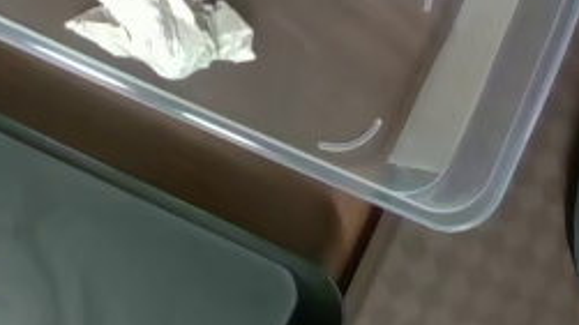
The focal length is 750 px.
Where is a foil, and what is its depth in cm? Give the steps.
Pixel: (158, 24)
Endpoints: (91, 11), (242, 22)
Size in pixels = sqrt((242 - 91)**2 + (22 - 11)**2) = 151 px
True size ~ 6.1 cm
Depth = focal length * true size / size in pixels = 750 * 6.1 / 151 = 30.3 cm
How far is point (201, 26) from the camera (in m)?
0.291
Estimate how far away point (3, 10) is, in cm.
29.9
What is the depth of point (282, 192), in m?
0.330
